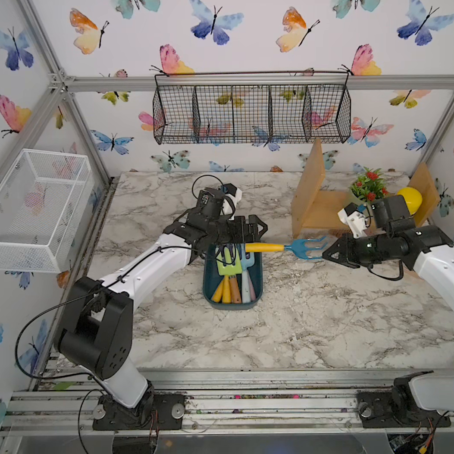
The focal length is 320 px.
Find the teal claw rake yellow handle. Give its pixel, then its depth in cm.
(226, 283), 91.9 cm
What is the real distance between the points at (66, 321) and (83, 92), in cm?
77.9
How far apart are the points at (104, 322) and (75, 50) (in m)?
0.795
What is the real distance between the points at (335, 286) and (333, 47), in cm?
68.2
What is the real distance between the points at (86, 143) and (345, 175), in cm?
93.7
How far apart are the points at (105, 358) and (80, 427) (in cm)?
43.7
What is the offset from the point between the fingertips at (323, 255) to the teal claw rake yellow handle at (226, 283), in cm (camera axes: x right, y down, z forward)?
-24.6, 9.5, 11.9
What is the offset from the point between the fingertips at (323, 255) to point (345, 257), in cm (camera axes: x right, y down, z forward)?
2.1, -1.1, -10.9
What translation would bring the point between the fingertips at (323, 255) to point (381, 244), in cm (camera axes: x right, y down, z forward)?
8.5, -4.2, -13.7
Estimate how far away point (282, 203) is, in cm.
115.9
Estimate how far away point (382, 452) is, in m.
0.711
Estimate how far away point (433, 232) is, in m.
0.578
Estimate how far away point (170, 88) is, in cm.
94.3
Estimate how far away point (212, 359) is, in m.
0.830
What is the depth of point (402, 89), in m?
1.010
